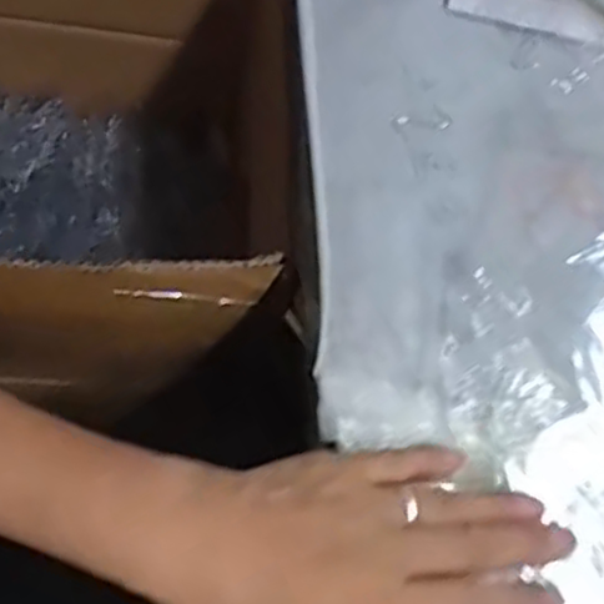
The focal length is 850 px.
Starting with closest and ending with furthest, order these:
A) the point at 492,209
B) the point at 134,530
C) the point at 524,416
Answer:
1. the point at 134,530
2. the point at 524,416
3. the point at 492,209

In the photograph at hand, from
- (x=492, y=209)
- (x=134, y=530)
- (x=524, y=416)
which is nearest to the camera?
(x=134, y=530)

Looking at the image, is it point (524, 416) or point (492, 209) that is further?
point (492, 209)

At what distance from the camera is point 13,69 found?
2.477 feet

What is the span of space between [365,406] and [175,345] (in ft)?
0.524

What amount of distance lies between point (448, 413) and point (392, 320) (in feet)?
0.164

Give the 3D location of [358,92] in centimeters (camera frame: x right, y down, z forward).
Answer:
(3.3, -12.3, 49.5)

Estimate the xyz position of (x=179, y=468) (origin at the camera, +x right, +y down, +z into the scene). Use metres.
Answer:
(-0.053, 0.068, 0.368)

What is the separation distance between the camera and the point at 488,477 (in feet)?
1.360

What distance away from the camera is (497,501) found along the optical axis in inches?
15.89

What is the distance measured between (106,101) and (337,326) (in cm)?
46.0

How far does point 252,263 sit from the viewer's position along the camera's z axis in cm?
47.7

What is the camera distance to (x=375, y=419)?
1.365 ft

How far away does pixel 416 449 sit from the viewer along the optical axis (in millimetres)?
411

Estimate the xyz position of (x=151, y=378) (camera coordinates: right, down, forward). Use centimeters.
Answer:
(-10.4, 5.1, 59.0)

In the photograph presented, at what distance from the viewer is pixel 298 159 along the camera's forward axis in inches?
19.12

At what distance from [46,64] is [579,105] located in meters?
0.475

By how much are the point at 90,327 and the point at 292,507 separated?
0.189 metres

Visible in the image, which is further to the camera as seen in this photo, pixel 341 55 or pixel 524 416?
pixel 341 55

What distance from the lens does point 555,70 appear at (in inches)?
21.09

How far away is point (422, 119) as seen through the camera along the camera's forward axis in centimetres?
49.9

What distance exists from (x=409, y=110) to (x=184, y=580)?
0.942 ft
